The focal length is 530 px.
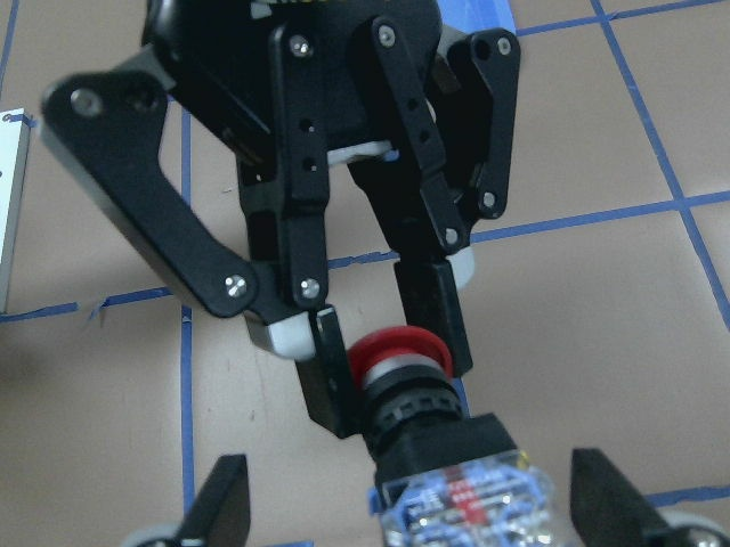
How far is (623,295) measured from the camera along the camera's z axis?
1.526ft

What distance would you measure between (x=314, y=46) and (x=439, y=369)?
0.098 m

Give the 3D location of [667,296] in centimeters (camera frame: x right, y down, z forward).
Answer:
(26.1, 2.0, 46.0)

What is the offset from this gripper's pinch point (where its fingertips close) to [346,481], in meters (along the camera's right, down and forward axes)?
(-0.029, 0.113, 0.274)

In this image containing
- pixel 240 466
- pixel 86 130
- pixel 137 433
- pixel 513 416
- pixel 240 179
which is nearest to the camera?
pixel 86 130

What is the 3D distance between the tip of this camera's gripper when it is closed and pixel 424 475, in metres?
0.031

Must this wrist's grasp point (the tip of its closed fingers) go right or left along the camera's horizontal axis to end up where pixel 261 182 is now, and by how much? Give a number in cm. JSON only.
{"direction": "left", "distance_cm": 4.1}

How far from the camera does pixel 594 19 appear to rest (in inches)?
22.89

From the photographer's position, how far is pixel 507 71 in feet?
0.569

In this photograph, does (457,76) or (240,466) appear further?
(457,76)

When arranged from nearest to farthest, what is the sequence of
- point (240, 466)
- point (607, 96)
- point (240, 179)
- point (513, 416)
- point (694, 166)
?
point (240, 466)
point (240, 179)
point (513, 416)
point (694, 166)
point (607, 96)

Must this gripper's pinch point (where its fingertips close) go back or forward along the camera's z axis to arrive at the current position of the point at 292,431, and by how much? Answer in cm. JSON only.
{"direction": "forward", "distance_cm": 29.4}

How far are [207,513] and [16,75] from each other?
0.735m

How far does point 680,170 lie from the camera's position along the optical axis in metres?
0.503

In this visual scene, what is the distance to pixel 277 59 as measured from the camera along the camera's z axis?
0.133 m

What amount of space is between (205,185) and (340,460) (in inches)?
12.35

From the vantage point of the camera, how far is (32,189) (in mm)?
585

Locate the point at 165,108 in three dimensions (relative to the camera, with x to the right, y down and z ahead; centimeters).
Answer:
(-4.7, -3.9, 12.4)

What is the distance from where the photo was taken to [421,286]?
178mm

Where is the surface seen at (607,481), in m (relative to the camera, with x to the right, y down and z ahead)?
(0.057, 0.049, 0.125)

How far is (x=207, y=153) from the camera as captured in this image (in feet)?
1.888

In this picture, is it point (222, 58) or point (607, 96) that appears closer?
point (222, 58)

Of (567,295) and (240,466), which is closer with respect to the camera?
(240,466)

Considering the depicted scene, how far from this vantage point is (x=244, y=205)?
0.158 m

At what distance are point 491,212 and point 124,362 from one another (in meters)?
0.431

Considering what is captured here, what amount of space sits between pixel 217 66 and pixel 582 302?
0.413 metres

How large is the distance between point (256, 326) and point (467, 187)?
0.082 meters
